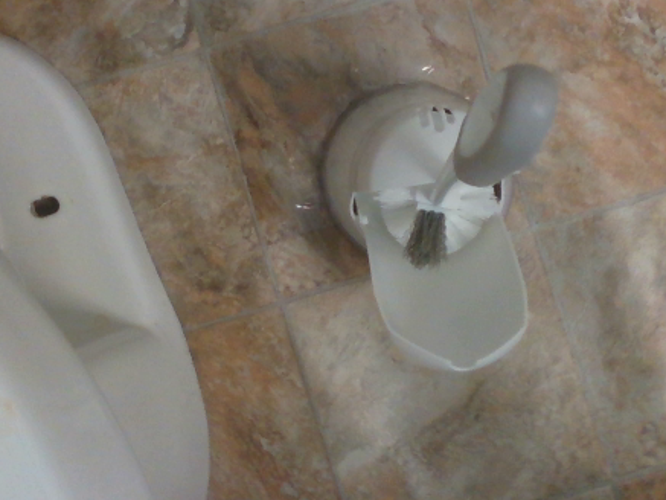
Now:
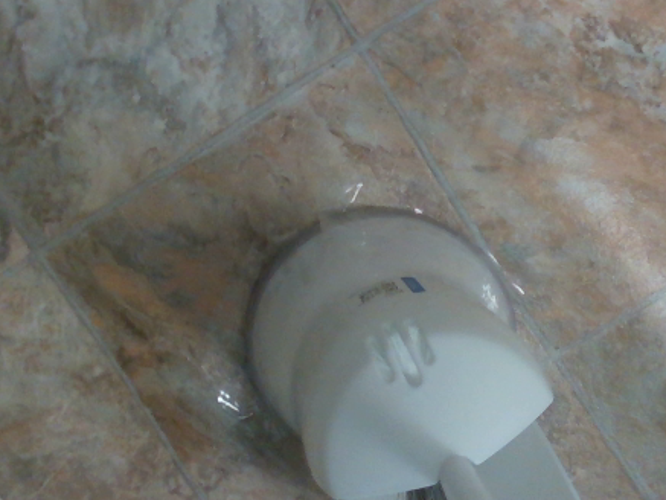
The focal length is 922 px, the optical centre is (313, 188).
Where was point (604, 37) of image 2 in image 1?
[630, 15]
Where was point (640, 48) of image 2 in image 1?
[654, 30]
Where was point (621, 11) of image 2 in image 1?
[647, 1]
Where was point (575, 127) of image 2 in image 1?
[593, 70]
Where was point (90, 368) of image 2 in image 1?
[215, 137]
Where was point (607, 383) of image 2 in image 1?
[565, 257]
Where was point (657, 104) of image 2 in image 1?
[655, 72]
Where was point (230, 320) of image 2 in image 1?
[318, 134]
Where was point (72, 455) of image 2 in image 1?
[185, 192]
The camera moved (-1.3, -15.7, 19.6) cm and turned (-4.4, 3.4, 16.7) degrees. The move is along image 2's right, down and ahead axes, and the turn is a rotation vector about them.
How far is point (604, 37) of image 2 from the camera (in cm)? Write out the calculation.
In image 1: (630, 15)
Lens distortion: small
With the camera's turn undone = (630, 15) rotated by (4.4, -3.4, -16.7) degrees = (504, -132)
Shift in y = -132 - 37 = -169 px
Pixels from centre = -132 - 188 = -320 px
Depth = (focal length * move down - pixels from centre * move ahead) / shift = (922 * (-15.7) - (-320) * 19.6) / (-169) = (-14475.4 - (-6272)) / (-169) = -8203.4 / (-169) = 48.5 cm
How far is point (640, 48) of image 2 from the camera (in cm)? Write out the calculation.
In image 1: (654, 30)
Lens distortion: small
With the camera's turn undone = (654, 30) rotated by (4.4, -3.4, -16.7) degrees = (530, -124)
Shift in y = -124 - 48 = -172 px
Pixels from centre = -124 - 188 = -312 px
Depth = (focal length * move down - pixels from centre * move ahead) / shift = (922 * (-15.7) - (-312) * 19.6) / (-172) = (-14475.4 - (-6115.2)) / (-172) = -8360.2 / (-172) = 48.6 cm
